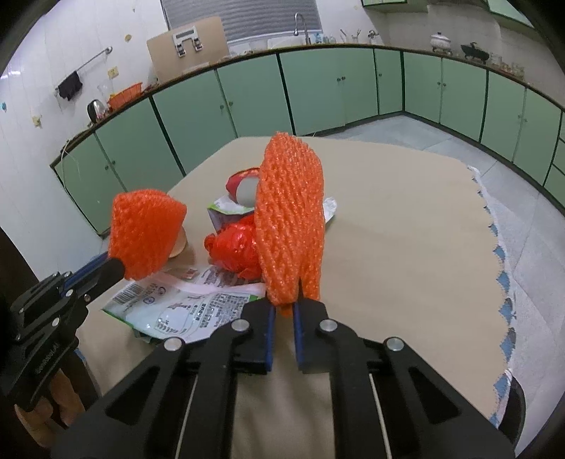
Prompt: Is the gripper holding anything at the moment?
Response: No, its orange-tipped fingers don't appear to be holding anything.

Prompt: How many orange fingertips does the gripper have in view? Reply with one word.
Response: Two

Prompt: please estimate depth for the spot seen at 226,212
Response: The spot seen at 226,212 sits about 232mm away.

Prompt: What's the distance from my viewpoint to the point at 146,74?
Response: I'd estimate 1136mm.

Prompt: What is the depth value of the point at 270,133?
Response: It's 1474mm away.

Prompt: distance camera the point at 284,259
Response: Looks like 102mm.

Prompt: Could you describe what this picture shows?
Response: A gripper with fuzzy orange fingertips reaches over a beige table with a small pile of packaging and red items on it, in a room lined with green cabinets.

